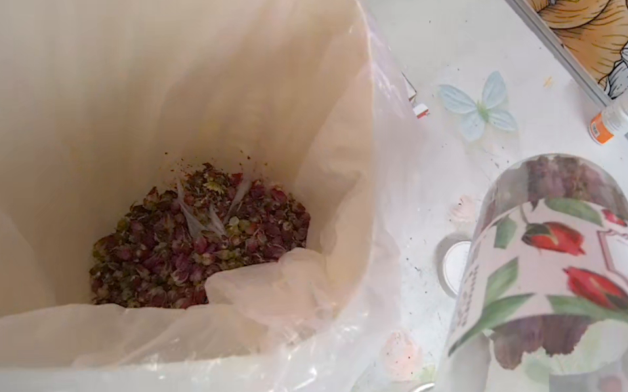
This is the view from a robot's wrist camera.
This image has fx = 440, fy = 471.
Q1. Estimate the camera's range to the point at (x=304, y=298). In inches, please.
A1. 7.5 inches.

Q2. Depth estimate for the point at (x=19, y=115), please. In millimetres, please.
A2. 293 millimetres.

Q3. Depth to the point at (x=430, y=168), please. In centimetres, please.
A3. 52.1 centimetres.

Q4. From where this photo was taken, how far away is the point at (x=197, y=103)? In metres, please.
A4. 0.368 metres.

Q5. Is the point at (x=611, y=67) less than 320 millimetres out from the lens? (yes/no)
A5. No.

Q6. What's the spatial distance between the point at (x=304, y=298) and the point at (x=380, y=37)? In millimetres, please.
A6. 147 millimetres.

